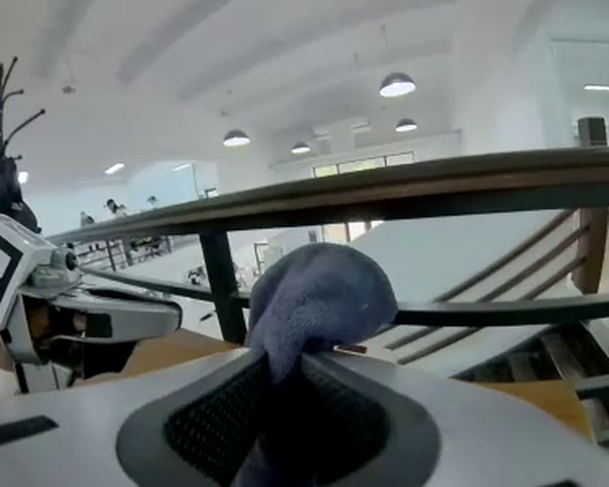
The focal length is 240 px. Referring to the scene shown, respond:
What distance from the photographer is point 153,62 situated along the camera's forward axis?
3.455m

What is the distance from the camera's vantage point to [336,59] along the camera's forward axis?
14.593 feet

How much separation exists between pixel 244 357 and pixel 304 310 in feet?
0.106

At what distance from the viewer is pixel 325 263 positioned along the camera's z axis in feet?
0.394

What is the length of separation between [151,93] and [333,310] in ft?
21.044

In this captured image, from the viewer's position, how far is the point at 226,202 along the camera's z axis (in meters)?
0.462

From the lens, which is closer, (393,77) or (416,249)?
(416,249)

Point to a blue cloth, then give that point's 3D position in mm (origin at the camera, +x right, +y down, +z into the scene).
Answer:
(317, 286), at (6, 20, 113)

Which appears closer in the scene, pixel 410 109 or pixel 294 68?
pixel 294 68

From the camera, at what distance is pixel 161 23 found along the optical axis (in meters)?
2.645

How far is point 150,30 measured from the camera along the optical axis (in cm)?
269.1

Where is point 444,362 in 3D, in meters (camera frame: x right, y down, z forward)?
(1.205, 1.028, 1.898)

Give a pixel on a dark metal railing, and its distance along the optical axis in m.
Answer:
[455,189], 0.299 m

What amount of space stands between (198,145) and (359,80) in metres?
4.620

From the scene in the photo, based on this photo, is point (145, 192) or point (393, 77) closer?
point (393, 77)

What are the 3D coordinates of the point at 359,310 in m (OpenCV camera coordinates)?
(0.026, 0.032, 0.114)

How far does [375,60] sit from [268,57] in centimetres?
235.5

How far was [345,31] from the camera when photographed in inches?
142.91

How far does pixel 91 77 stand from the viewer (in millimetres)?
3075
